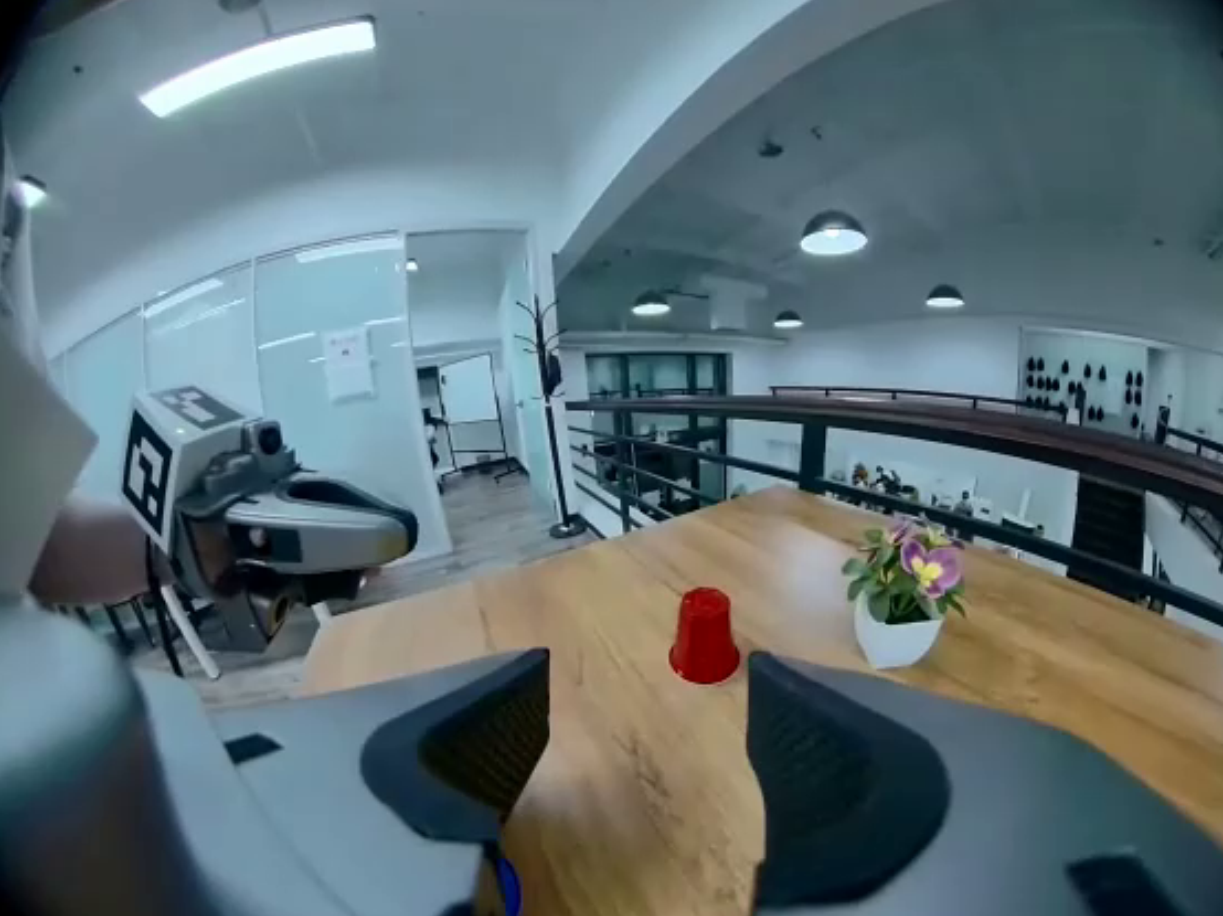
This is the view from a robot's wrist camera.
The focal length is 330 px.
What does the lone red cup measure across?
Answer:
It's about 5.4 centimetres across.
